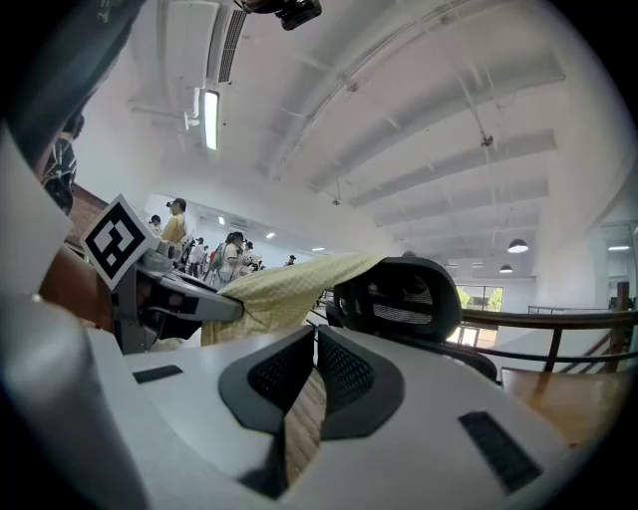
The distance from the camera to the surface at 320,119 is 2.0 m.
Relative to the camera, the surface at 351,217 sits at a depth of 5.0 m.
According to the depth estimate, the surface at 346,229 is 5.0 m from the camera.
